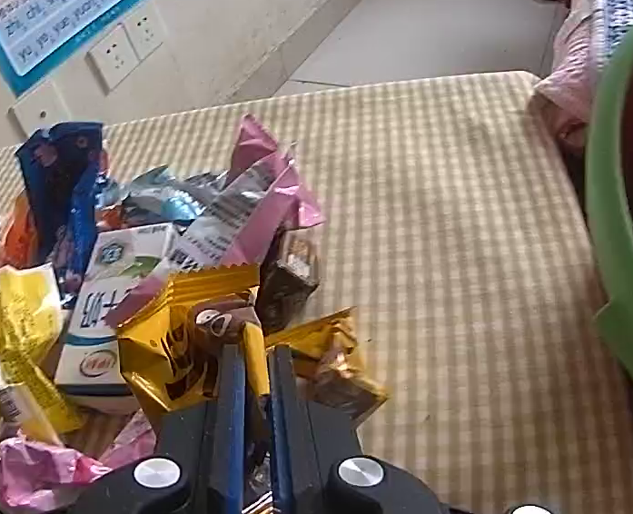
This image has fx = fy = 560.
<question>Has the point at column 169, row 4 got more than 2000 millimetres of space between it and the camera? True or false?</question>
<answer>false</answer>
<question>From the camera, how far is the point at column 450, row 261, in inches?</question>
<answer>I'd say 12.3 inches.</answer>
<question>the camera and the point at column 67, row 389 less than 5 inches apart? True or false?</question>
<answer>false</answer>
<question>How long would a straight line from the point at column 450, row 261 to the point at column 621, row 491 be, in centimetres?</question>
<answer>Somewhere around 15.9 centimetres.</answer>
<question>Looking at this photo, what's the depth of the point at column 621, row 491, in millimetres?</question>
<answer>208 millimetres from the camera.</answer>
